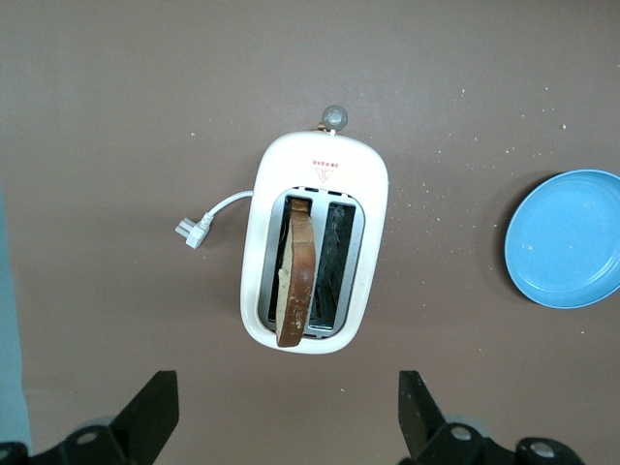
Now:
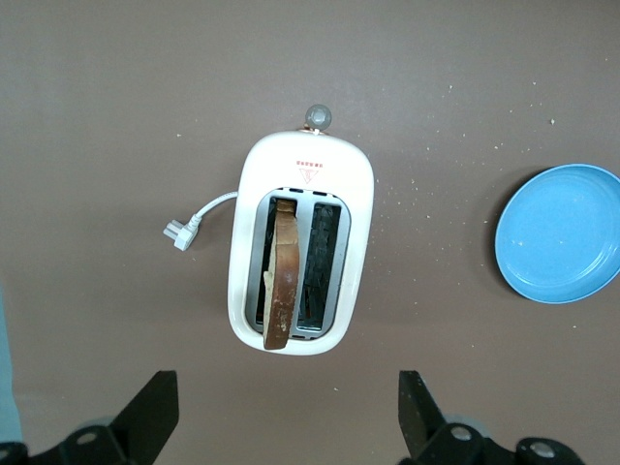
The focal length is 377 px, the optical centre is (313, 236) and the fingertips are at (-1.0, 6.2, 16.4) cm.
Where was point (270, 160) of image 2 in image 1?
[287, 159]
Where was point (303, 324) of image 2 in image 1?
[314, 323]
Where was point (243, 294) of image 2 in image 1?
[256, 292]
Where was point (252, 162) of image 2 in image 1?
[268, 161]
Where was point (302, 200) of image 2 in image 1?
[317, 199]
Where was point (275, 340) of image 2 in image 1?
[289, 337]
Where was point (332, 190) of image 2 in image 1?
[347, 190]
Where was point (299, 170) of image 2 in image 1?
[315, 169]
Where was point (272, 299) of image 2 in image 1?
[288, 296]
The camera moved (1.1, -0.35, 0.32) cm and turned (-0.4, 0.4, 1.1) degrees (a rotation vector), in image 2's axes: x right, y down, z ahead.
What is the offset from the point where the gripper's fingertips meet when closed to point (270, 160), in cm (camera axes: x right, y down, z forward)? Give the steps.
Same point in image 1: (287, 159)
Lens distortion: small
With the camera's turn undone = (287, 159) rotated by (0.4, -0.4, -1.1) degrees = (283, 157)
Disparity in x = 283 - 270 = 13 px
Pixels from centre = 283 - 313 = -30 px
Depth = (focal length * move right - pixels from centre * move ahead) / disparity = (377 * 1.1 - (-30) * 0.32) / 13 = (414.7 - (-9.6)) / 13 = 424.3 / 13 = 32.6 cm
Right of the camera = (x - centre x) * depth / focal length = (270 - 313) * 32.6 / 377 = -3.7 cm
Down from the camera = (y - centre y) * depth / focal length = (160 - 236) * 32.6 / 377 = -6.6 cm
Offset = (right, down, depth) - fingertips = (-3.7, -6.6, 32.6) - (-1.0, 6.2, 16.4) = (-2.7, -12.8, 16.2) cm
Is that point where the fingertips would close? no
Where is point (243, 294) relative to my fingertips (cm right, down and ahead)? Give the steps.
Same point in image 1: (256, 292)
Lens distortion: small, but the point shifts too little to triangulate reliably
Depth by eye: about 36.3 cm
Right of the camera = (x - centre x) * depth / focal length = (243 - 313) * 36.3 / 377 = -6.7 cm
Down from the camera = (y - centre y) * depth / focal length = (294 - 236) * 36.3 / 377 = 5.6 cm
Offset = (right, down, depth) - fingertips = (-6.7, 5.6, 36.3) - (-1.0, 6.2, 16.4) = (-5.7, -0.6, 19.9) cm
Is that point where the fingertips would close? no
